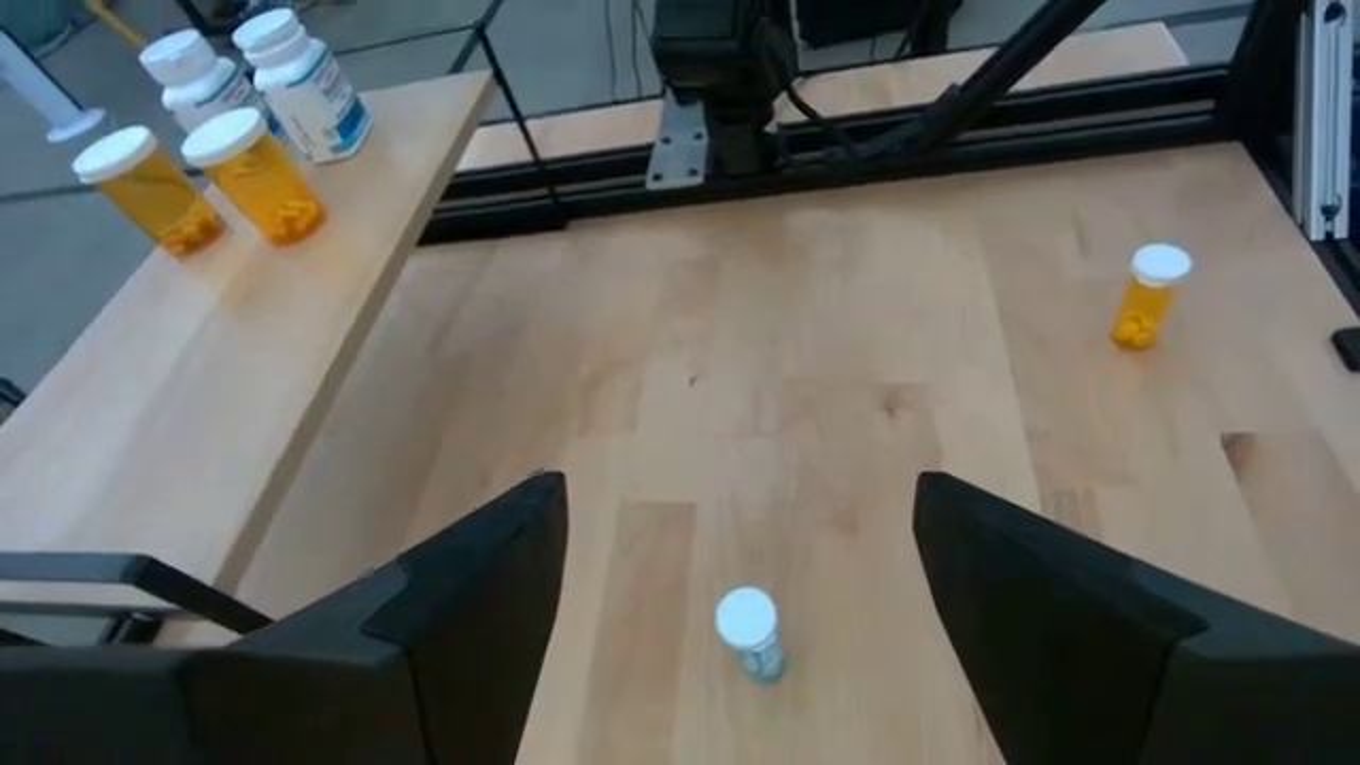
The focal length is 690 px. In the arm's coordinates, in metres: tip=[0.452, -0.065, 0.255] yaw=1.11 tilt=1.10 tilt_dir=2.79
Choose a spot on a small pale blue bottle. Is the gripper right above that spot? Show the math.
Small pale blue bottle: at (744, 636)
Going straight down, the gripper lands: below the image
Error right in the image ≈ -0.026 m
Error up in the image ≈ 0.060 m
Image right, in the arm's axes = (cos(yaw), sin(yaw)) = (cos(1.11), sin(1.11)) = (0.445, 0.896)
Image up, in the arm's axes = (-sin(yaw), cos(yaw)) = (-0.896, 0.445)
Move = error right * image right + error up * image up = -0.026 * (0.445, 0.896) + 0.060 * (-0.896, 0.445) = (-0.065, 0.003) m
Target = tip + move = (0.452, -0.065) + (-0.065, 0.003) = (0.387, -0.062) m
Distance to move = sqrt((-0.065)^2 + 0.003^2) = 0.065 m
Lined up (within 0.02 m)? 0.065 >= 0.02, so no
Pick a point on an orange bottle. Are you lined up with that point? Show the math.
Orange bottle: at (1146, 294)
Going straight down, the gripper lands: below the image
Error right in the image ≈ 0.202 m
Error up in the image ≈ 0.229 m
Image right, in the arm's axes = (cos(yaw), sin(yaw)) = (cos(1.11), sin(1.11)) = (0.445, 0.896)
Image up, in the arm's axes = (-sin(yaw), cos(yaw)) = (-0.896, 0.445)
Move = error right * image right + error up * image up = 0.202 * (0.445, 0.896) + 0.229 * (-0.896, 0.445) = (-0.115, 0.283) m
Target = tip + move = (0.452, -0.065) + (-0.115, 0.283) = (0.337, 0.218) m
Distance to move = sqrt((-0.115)^2 + 0.283^2) = 0.305 m
Lined up (within 0.02 m)? 0.305 >= 0.02, so no
